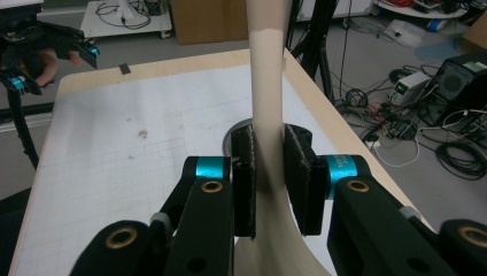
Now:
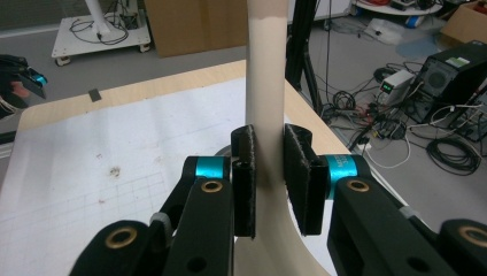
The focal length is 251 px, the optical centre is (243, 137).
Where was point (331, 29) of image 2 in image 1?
[350, 27]
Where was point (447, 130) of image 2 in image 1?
[458, 134]
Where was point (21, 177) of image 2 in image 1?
[62, 132]
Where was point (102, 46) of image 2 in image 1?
[126, 30]
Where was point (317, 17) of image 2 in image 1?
[336, 15]
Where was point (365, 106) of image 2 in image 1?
[378, 105]
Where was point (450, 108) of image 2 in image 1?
[464, 113]
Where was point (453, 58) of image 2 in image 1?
[471, 62]
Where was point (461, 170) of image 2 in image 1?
[469, 175]
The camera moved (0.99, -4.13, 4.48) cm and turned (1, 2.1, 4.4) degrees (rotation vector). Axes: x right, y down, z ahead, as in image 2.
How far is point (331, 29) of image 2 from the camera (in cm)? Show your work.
Same point in image 1: (350, 27)
Lens distortion: small
With the camera's turn undone = (350, 27) rotated by (-1, -2.1, -4.4) degrees = (330, 26)
Disparity in y = 26 - 29 = -3 px, too small to triangulate
Estimated depth ~ 228.3 cm
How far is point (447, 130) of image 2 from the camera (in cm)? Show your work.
Same point in image 1: (458, 134)
Lens distortion: small
With the camera's turn undone = (458, 134) rotated by (-1, -2.1, -4.4) degrees = (442, 123)
Disparity in y = 123 - 130 = -7 px, too small to triangulate
Estimated depth ~ 139.8 cm
